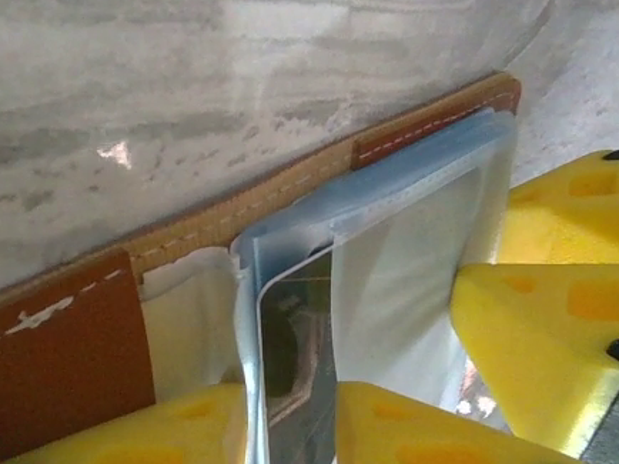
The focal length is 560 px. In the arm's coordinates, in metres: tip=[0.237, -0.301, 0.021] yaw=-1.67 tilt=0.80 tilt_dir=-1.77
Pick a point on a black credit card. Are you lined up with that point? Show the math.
Black credit card: at (295, 330)
Spot straight below the gripper: (283, 408)
Offset right in the image ≈ 0.003 m
Offset up in the image ≈ 0.015 m
Image right, in the arm's axes = (cos(yaw), sin(yaw)) = (cos(-1.67), sin(-1.67)) = (-0.099, -0.995)
Image up, in the arm's axes = (-sin(yaw), cos(yaw)) = (0.995, -0.099)
Move = offset right × image right + offset up × image up = 0.003 × (-0.099, -0.995) + 0.015 × (0.995, -0.099) = (0.015, -0.004) m
Target = tip + move = (0.237, -0.301) + (0.015, -0.004) = (0.252, -0.305) m
Distance to move = √(0.015² + (-0.004)²) = 0.016 m
Lined up (within 0.02 m)? 0.016 < 0.02, so yes
